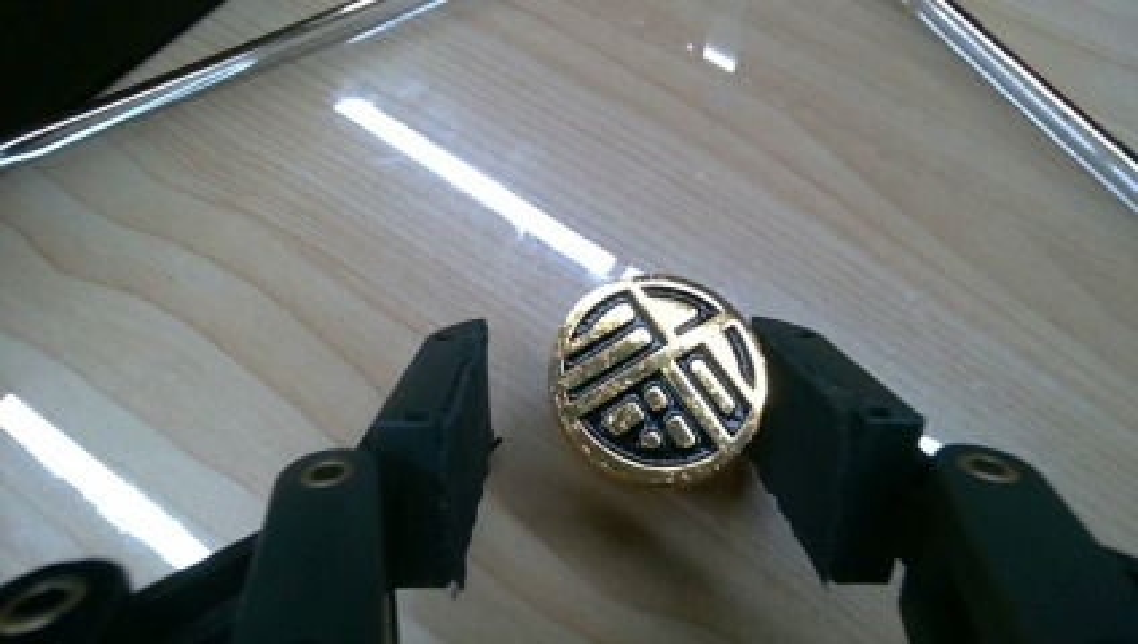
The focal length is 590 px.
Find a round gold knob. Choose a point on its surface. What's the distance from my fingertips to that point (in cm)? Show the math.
Where the fingertips would meet: pixel (614, 355), depth ≈ 11.2 cm
Round gold knob: pixel (658, 368), depth ≈ 8.0 cm
Forward = object depth − fingertip depth = 8.0 − 11.2 = -3.2 cm
Right of the fingertips ≈ 0.4 cm
Down from the fingertips ≈ 0.0 cm
Total distance = √(forward² + right² + down²) = √((-3.2)² + 0.4² + 0.0²) = 3.2 cm
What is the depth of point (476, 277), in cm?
12.5
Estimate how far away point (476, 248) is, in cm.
12.8
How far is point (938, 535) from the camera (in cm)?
6.1
